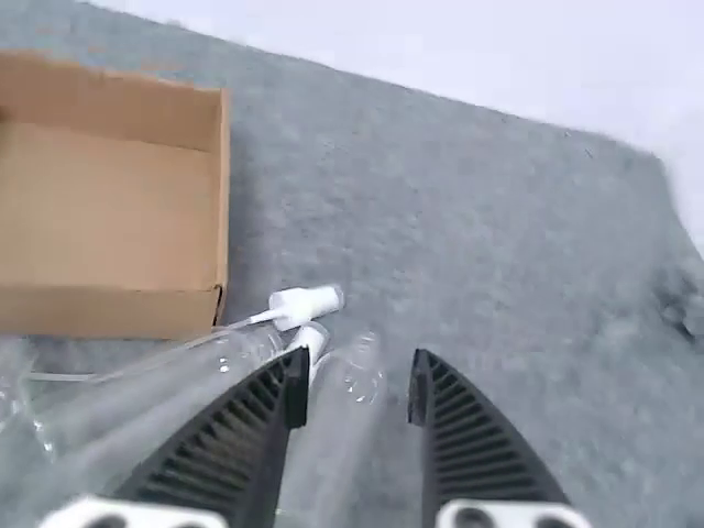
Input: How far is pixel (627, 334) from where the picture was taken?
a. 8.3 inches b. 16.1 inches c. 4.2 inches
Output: b
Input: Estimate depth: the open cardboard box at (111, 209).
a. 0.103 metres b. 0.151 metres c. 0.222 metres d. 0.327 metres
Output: d
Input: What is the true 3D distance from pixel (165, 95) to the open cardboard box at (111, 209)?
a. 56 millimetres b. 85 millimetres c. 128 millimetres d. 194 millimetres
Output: b
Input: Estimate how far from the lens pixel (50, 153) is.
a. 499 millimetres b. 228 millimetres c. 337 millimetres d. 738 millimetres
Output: c
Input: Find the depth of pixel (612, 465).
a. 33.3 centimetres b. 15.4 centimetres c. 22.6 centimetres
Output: a
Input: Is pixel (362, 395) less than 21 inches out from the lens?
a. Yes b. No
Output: a
